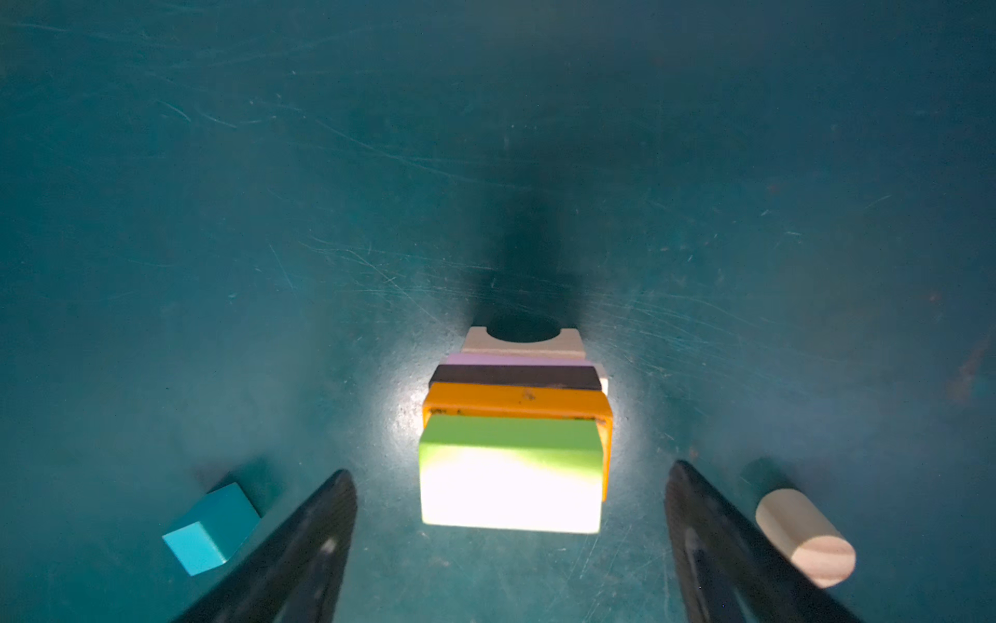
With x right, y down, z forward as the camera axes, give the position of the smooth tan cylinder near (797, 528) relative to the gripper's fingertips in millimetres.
(153, 67, 85)

